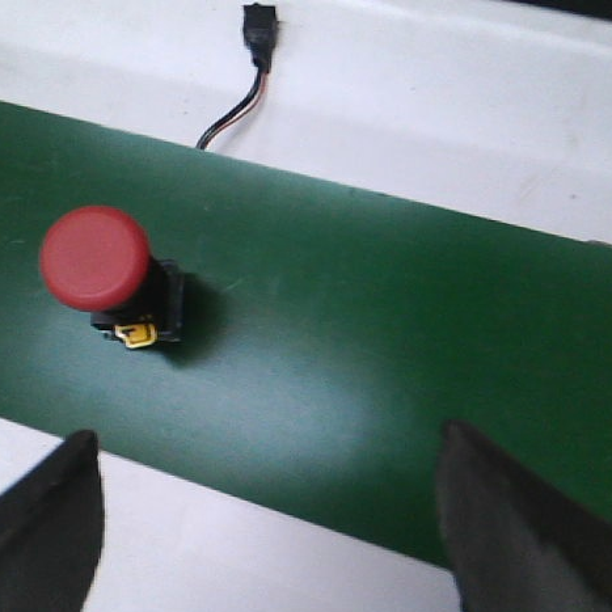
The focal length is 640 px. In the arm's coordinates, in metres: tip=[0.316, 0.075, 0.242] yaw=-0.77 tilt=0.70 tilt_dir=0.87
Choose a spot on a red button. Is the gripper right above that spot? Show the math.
Red button: pixel (95, 249)
Spot straight below the gripper: (304, 502)
Offset right in the picture ≈ -0.064 m
Offset up in the picture ≈ 0.079 m
Picture right, in the arm's axes = (cos(yaw), sin(yaw)) = (cos(-0.77), sin(-0.77)) = (0.718, -0.696)
Picture up, in the arm's axes = (-sin(yaw), cos(yaw)) = (0.696, 0.718)
Move = offset right * picture right + offset up * picture up = -0.064 * (0.718, -0.696) + 0.079 * (0.696, 0.718) = (0.009, 0.101) m
New position = tip + move = (0.316, 0.075) + (0.009, 0.101) = (0.325, 0.176) m
Distance to move = sqrt(0.009^2 + 0.101^2) = 0.101 m
Lined up (within 0.02 m)? 0.101 >= 0.02, so no
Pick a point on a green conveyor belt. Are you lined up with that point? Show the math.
Green conveyor belt: pixel (357, 317)
Spot straight below the gripper: (304, 502)
Offset right in the picture ≈ 0.025 m
Offset up in the picture ≈ 0.076 m
Picture right, in the arm's axes = (cos(yaw), sin(yaw)) = (cos(-0.77), sin(-0.77)) = (0.718, -0.696)
Picture up, in the arm's axes = (-sin(yaw), cos(yaw)) = (0.696, 0.718)
Move = offset right * picture right + offset up * picture up = 0.025 * (0.718, -0.696) + 0.076 * (0.696, 0.718) = (0.071, 0.037) m
New position = tip + move = (0.316, 0.075) + (0.071, 0.037) = (0.387, 0.112) m
Distance to move = sqrt(0.071^2 + 0.037^2) = 0.080 m
Lined up (within 0.02 m)? 0.080 >= 0.02, so no
